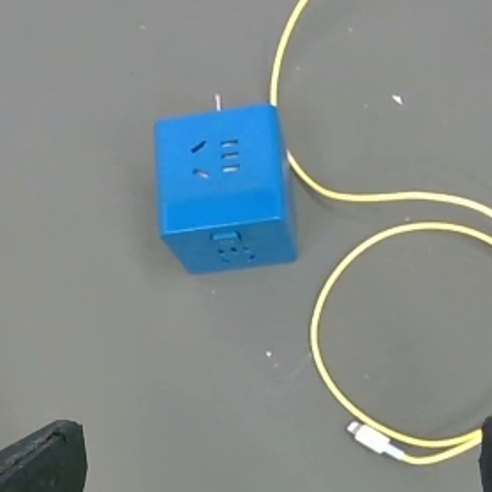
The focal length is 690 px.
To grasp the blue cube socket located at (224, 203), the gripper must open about 60 mm.
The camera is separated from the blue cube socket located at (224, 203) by 310 mm.
